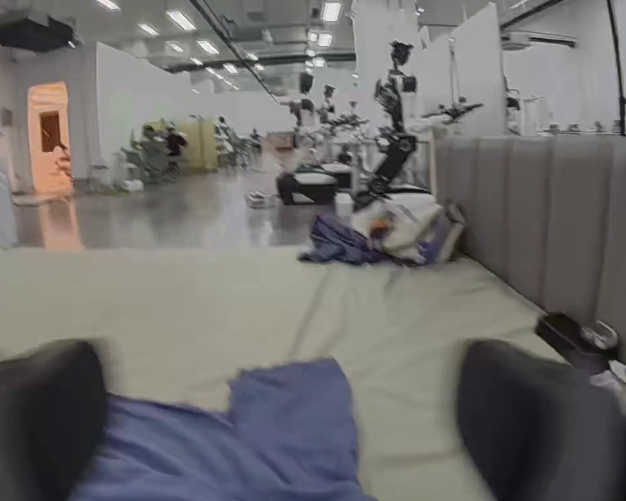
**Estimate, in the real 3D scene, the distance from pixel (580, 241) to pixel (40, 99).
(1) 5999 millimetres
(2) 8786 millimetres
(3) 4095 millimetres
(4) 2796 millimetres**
2

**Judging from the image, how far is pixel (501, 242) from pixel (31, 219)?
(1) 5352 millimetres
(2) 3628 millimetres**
1

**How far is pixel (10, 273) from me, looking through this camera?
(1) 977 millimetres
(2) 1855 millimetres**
1

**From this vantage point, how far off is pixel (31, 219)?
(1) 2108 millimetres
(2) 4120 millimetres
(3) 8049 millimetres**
2

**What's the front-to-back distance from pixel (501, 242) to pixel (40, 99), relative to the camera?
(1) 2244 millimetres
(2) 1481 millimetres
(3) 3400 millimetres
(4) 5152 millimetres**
4

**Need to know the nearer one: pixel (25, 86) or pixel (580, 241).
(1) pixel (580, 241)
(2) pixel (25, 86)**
1

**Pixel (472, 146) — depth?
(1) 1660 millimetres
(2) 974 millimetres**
2

